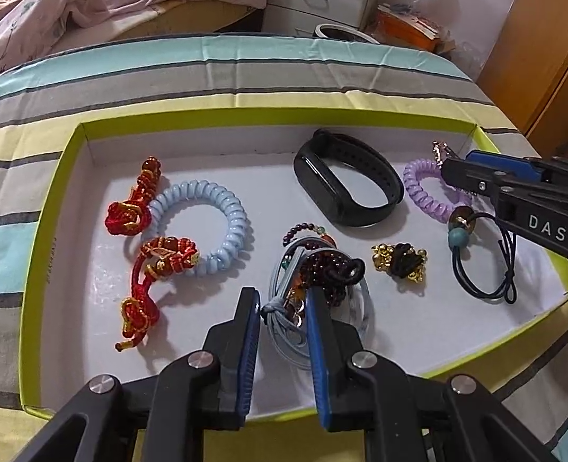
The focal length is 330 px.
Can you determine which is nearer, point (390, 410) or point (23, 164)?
point (390, 410)

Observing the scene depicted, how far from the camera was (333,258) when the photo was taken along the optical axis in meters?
0.137

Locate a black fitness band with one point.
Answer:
(348,186)

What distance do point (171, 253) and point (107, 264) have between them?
40 mm

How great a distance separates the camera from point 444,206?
184mm

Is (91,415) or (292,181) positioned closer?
(91,415)

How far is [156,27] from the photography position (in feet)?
2.221

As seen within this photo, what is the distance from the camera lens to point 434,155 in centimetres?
20.6

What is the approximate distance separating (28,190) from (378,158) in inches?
8.59

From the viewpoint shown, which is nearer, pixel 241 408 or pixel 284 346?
pixel 241 408

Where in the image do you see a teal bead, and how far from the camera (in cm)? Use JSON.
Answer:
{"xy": [458, 238], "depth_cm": 16.9}

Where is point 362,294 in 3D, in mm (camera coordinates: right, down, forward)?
(37, 30, 151)

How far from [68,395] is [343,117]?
0.208 metres

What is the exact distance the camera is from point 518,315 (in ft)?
0.513

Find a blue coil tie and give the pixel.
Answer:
(204, 229)

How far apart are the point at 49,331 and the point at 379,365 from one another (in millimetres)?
121

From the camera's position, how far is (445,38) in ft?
3.877

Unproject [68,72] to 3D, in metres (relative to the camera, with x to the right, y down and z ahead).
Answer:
(-0.201, -0.143, 0.226)

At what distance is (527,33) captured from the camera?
768mm

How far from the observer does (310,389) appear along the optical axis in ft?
0.404
